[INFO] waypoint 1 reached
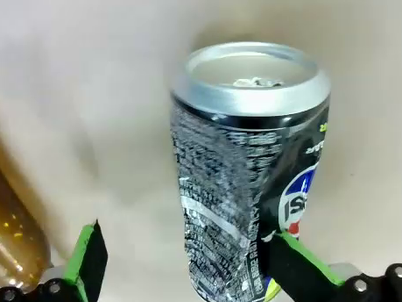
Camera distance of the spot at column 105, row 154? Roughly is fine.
15 centimetres
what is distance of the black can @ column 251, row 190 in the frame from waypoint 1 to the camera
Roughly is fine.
10 centimetres
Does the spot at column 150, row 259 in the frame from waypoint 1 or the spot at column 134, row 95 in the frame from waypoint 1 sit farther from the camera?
The spot at column 150, row 259 in the frame from waypoint 1
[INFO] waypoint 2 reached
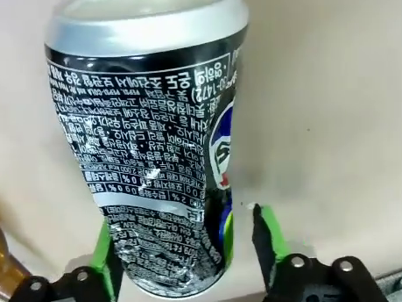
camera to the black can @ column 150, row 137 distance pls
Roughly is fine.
8 centimetres
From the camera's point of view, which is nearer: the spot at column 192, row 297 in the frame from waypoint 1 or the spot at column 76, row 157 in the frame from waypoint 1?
The spot at column 76, row 157 in the frame from waypoint 1
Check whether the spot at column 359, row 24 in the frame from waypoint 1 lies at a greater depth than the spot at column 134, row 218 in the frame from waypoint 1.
No
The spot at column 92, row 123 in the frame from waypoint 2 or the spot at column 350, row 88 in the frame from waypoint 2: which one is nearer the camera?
The spot at column 92, row 123 in the frame from waypoint 2
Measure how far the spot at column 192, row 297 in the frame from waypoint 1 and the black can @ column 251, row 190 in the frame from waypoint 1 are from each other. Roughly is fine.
16 centimetres
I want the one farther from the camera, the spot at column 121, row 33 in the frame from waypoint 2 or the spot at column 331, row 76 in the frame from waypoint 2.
The spot at column 331, row 76 in the frame from waypoint 2
